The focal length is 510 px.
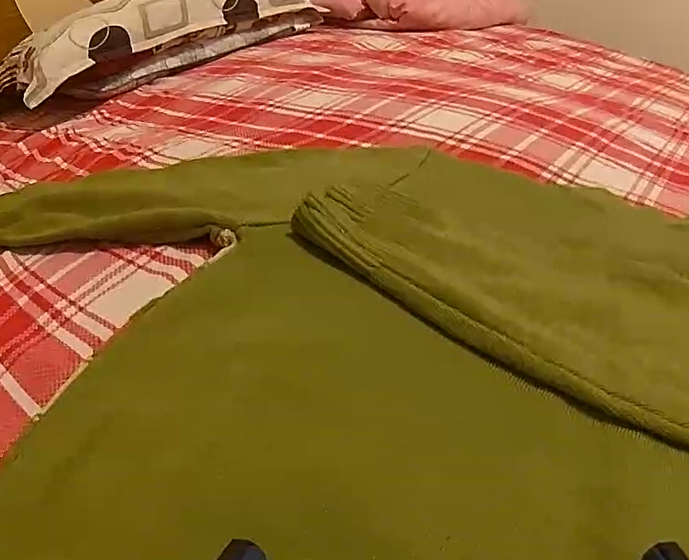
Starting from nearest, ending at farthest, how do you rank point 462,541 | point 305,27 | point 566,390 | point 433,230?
point 462,541
point 566,390
point 433,230
point 305,27

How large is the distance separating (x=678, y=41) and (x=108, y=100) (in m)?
1.78

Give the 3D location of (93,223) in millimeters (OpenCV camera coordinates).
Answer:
(-171, -46, 318)

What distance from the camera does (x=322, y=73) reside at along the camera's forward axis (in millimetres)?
628

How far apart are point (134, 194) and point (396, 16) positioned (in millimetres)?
814

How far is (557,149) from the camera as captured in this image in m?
0.42

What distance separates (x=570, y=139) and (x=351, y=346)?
1.130 ft

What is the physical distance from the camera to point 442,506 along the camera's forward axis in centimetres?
15.2

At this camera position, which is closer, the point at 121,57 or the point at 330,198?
the point at 330,198

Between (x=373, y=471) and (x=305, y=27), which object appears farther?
(x=305, y=27)

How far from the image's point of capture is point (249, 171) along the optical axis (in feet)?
1.21

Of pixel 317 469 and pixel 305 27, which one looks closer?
pixel 317 469

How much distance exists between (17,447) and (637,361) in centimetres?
28.0

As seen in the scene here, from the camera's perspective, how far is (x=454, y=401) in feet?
0.62

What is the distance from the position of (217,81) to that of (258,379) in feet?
1.90

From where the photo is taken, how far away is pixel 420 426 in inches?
7.06

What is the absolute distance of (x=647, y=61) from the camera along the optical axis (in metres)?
0.97

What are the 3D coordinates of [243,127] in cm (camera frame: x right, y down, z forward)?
(-10.3, -15.4, 49.0)

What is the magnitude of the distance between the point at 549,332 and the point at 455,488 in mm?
92

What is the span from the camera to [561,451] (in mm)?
164

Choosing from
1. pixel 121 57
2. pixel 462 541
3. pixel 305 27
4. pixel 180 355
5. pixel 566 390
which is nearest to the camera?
pixel 462 541

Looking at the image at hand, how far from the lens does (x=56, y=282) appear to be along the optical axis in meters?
0.29

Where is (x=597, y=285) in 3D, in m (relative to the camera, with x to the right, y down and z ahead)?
(0.129, -0.001, 0.242)
